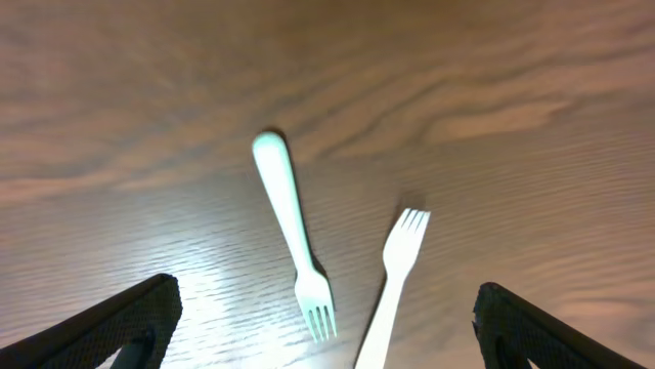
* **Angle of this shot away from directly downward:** 14°
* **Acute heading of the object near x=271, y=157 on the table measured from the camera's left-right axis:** 75°
